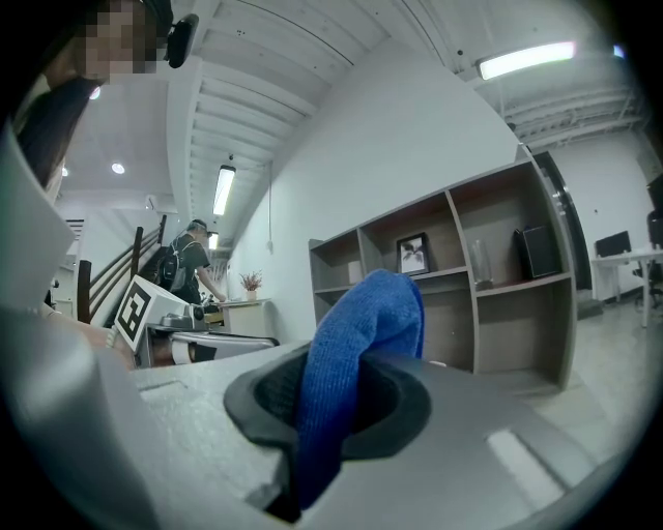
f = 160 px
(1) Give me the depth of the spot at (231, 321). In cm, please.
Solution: Its depth is about 107.9 cm.
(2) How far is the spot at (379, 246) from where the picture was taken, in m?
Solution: Estimated at 0.634 m.
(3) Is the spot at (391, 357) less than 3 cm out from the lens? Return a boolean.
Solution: false
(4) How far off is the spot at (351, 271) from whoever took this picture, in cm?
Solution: I'd estimate 61.8 cm.
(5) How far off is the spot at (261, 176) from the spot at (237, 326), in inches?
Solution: My estimate is 87.4 in.
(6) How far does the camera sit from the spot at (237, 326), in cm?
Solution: Looks like 109.6 cm.
